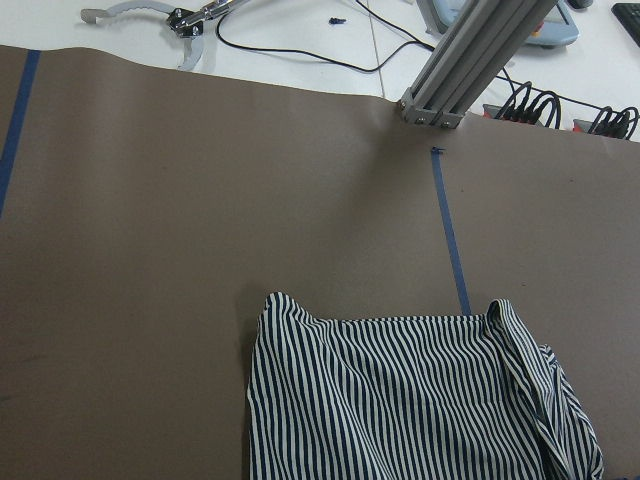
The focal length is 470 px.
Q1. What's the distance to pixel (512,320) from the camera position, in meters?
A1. The z-distance from the camera to pixel (512,320) is 0.431 meters.

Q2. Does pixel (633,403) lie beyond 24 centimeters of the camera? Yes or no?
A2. Yes.

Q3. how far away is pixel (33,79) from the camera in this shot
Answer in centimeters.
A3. From the lens, pixel (33,79) is about 41.0 centimeters away.

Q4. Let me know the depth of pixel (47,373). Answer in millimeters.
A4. From where the picture was taken, pixel (47,373) is about 318 millimeters away.

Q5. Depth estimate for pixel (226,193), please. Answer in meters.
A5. From where the picture was taken, pixel (226,193) is about 0.418 meters away.

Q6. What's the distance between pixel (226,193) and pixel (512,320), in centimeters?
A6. The straight-line distance between pixel (226,193) and pixel (512,320) is 28.7 centimeters.

